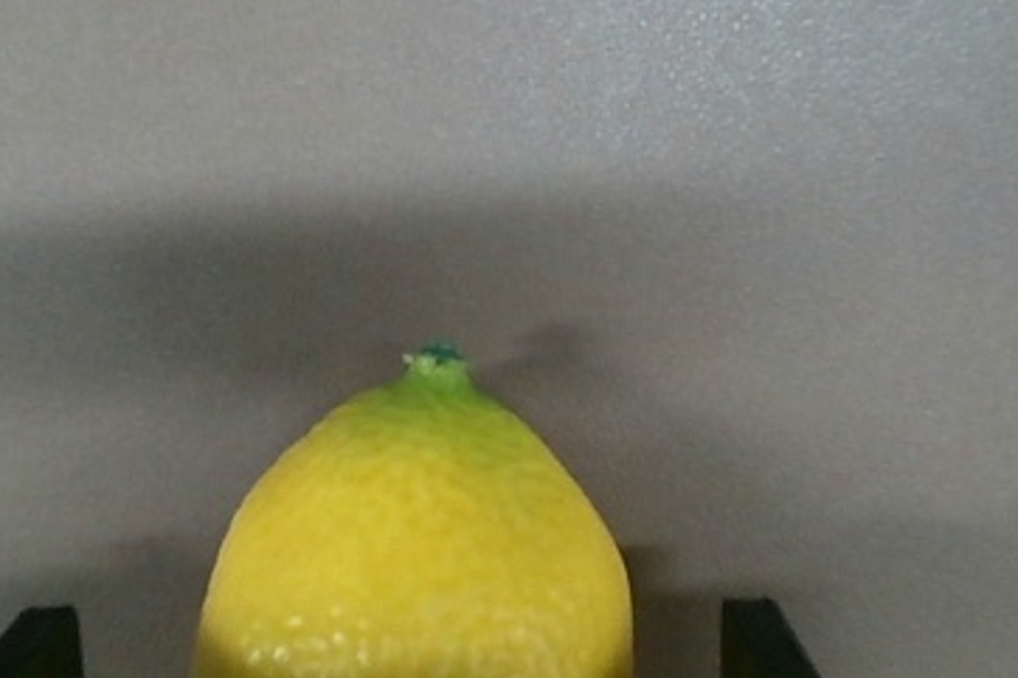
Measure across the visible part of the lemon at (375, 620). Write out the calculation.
True size ≈ 5.4 cm
Endpoints: (201, 620), (628, 620)
Size in the image = 628 - 201 = 427 px
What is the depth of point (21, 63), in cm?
16.6
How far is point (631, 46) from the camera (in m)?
0.160
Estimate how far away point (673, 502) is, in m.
0.165
